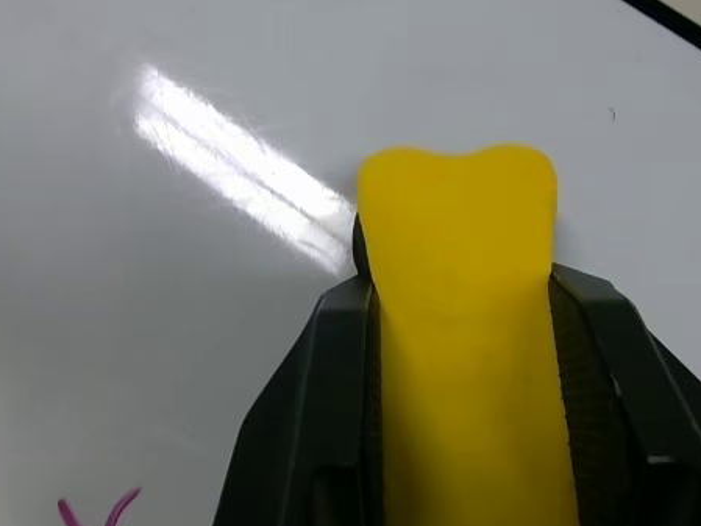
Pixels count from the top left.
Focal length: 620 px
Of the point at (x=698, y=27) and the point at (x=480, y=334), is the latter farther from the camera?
No
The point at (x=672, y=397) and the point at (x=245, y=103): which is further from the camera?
The point at (x=245, y=103)
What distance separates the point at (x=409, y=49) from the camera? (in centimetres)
12.9 cm
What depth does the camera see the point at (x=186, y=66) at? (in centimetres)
13.0 cm
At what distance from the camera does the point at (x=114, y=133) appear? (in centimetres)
12.9 cm
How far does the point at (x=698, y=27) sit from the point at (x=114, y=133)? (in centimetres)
12.7 cm
